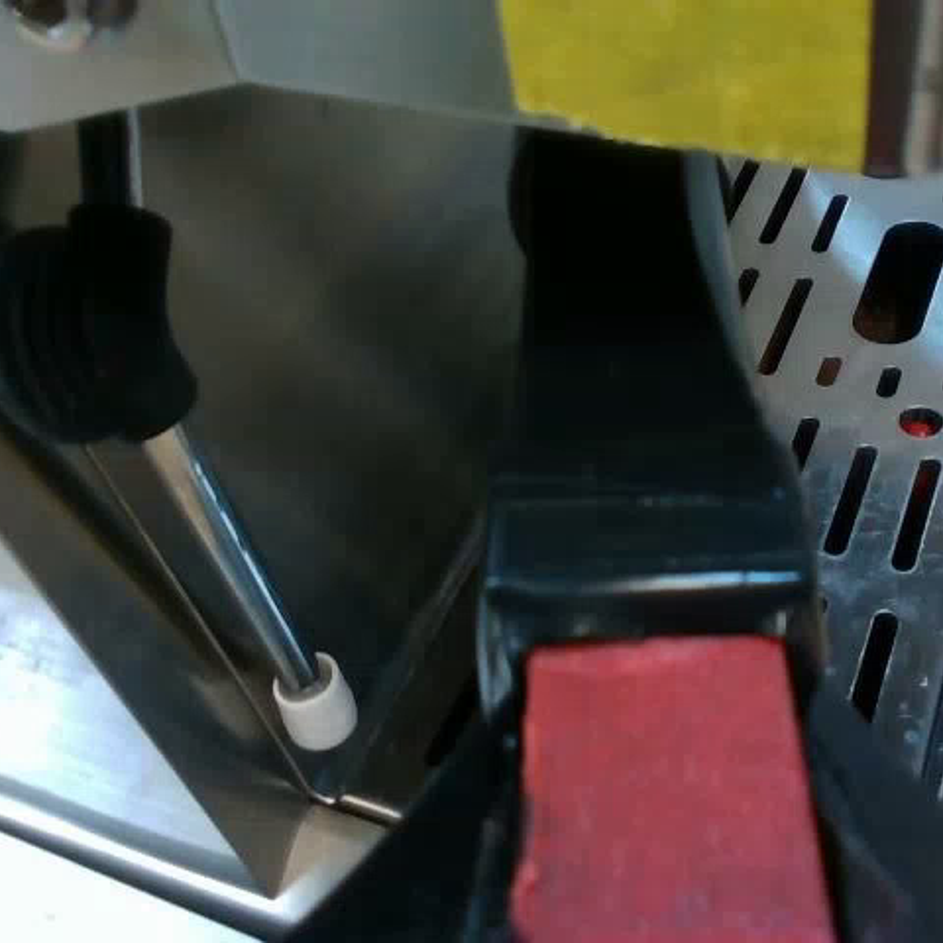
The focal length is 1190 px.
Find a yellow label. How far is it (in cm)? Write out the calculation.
Position in the image: (761, 79)
Opposite edges: (513, 85), (867, 85)
Size in the image = 867 - 513 = 354 px
True size ≈ 2.5 cm
Depth = focal length × true size / size in the image = 1190 × 2.5 / 354 = 8.4 cm
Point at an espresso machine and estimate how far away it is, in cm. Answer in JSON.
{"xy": [307, 260], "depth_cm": 19.1}
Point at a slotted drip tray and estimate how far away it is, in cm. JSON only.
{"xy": [926, 315], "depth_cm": 32.2}
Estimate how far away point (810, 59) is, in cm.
7.6
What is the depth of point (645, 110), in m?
0.08
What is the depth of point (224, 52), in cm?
9.3
